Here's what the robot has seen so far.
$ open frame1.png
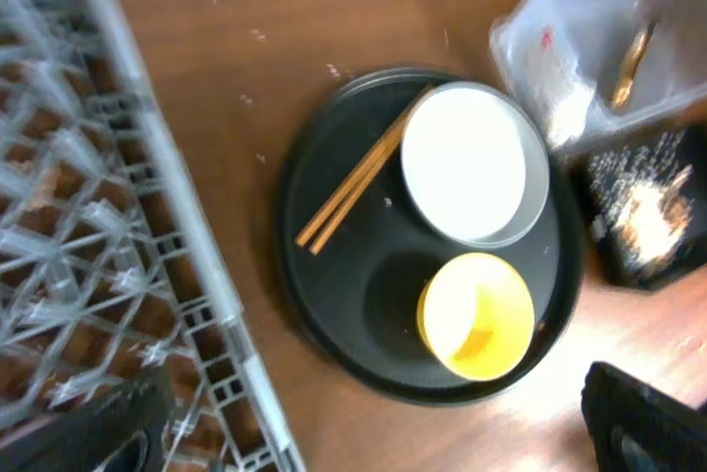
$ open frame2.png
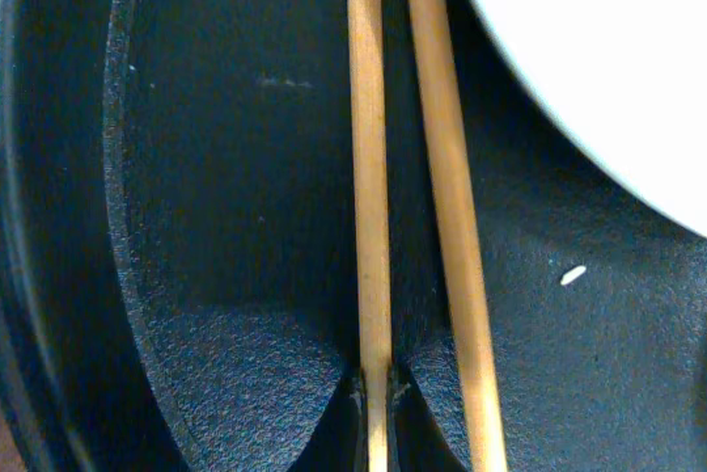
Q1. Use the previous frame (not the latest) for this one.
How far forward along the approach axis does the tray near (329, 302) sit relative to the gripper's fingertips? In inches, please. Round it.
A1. Estimated 11 inches.

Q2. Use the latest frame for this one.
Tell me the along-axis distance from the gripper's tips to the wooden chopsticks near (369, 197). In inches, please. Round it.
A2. The wooden chopsticks near (369, 197) are 1 inch ahead.

